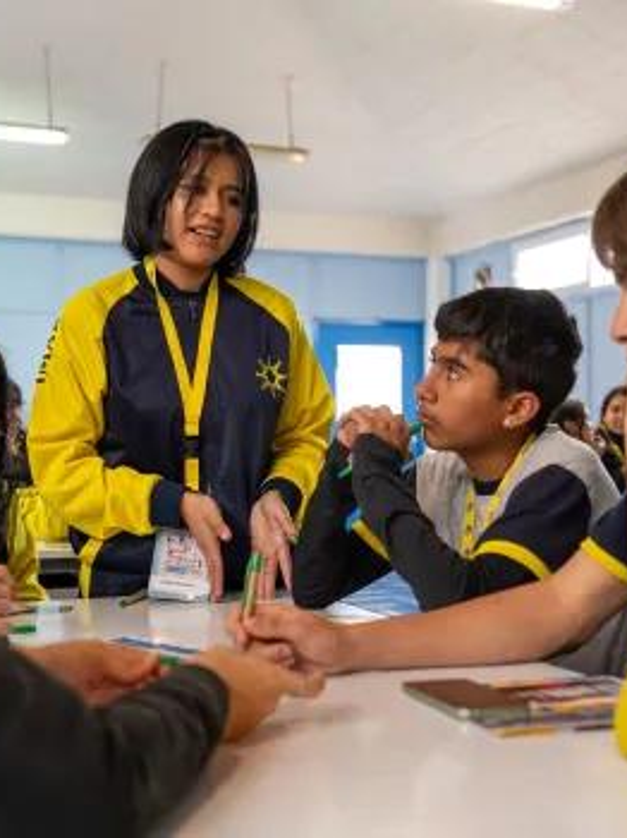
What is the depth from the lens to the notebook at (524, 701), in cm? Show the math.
Edge pixels: (403, 689), (620, 686)
Real span across the view ≈ 20.8 cm
Span in the image = √((620 - 403)² + (689 - 686)²) = 217 px
Focal length ≈ 1100 px
Depth = focal length × real span / span in the image = 1100 × 20.8 / 217 = 105.4 cm
